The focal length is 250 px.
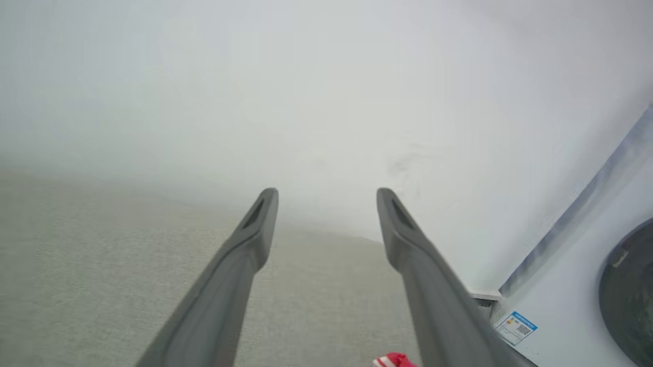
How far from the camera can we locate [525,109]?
541 mm

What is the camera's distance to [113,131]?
1.775ft

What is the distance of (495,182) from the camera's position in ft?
2.069

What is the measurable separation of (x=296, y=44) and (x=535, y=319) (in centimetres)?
95.1

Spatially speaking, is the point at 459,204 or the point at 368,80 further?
the point at 459,204

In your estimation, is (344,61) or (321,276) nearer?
(321,276)

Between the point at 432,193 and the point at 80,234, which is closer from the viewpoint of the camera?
the point at 80,234

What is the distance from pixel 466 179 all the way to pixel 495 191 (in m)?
0.095

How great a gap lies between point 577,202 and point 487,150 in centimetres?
33.0

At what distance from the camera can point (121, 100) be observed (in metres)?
0.513

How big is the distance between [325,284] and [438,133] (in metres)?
0.423

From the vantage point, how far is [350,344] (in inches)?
11.61

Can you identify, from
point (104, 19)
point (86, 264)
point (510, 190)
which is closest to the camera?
point (86, 264)

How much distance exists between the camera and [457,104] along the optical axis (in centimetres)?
53.9

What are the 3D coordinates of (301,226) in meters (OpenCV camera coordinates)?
(-0.062, 0.120, 0.674)

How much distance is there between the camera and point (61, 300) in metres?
0.241

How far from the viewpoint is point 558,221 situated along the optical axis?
688mm

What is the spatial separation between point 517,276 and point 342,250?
675 millimetres

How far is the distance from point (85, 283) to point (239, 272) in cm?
32.1

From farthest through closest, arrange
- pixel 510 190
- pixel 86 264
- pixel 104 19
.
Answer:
pixel 510 190, pixel 104 19, pixel 86 264

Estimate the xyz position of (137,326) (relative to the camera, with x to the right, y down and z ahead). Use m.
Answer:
(-0.189, 0.147, 0.244)

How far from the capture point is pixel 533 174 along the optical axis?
0.619m

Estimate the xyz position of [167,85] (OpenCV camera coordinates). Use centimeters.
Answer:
(-32.3, -19.7, 50.5)
